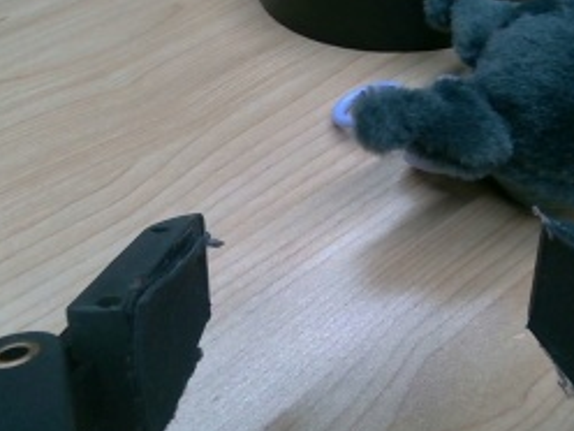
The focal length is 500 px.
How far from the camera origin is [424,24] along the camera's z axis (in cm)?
19.8

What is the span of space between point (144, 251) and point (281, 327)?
0.064 metres

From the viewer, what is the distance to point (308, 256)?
0.499 ft

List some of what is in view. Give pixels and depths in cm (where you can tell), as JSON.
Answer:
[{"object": "lavender ring", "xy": [343, 112]}, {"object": "plush", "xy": [572, 117], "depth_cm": 11.9}]

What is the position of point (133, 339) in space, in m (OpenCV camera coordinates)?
(-0.021, 0.017, 0.069)

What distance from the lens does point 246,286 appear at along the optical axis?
0.488ft

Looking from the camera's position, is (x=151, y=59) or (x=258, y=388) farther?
(x=151, y=59)

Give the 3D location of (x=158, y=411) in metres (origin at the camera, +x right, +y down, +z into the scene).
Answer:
(-0.019, 0.030, 0.077)

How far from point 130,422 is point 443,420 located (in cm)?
7.7

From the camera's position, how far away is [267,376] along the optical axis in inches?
5.15

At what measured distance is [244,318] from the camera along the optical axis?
0.142 meters

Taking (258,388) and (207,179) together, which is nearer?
(258,388)

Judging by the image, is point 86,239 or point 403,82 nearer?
point 86,239

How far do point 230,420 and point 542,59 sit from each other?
4.75 inches

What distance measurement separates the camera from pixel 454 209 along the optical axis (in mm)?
155

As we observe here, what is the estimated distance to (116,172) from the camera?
0.614 ft

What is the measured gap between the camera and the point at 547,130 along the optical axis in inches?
4.78

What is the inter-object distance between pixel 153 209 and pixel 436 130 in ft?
0.321
